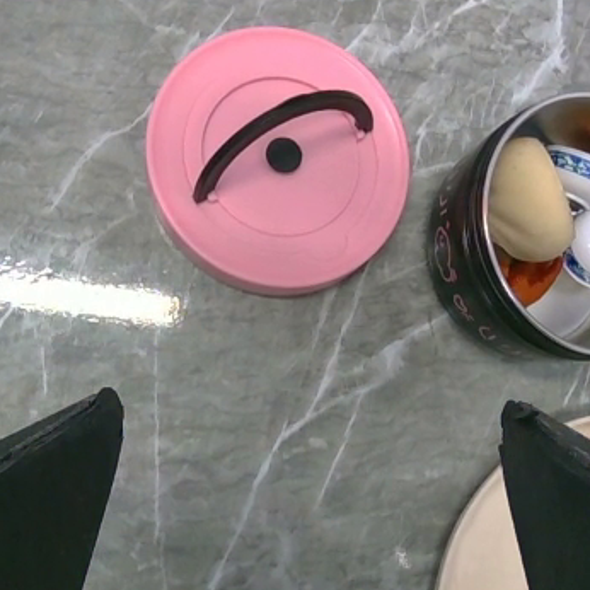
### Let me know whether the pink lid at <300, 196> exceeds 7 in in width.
No

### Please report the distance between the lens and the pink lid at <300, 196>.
0.305 m

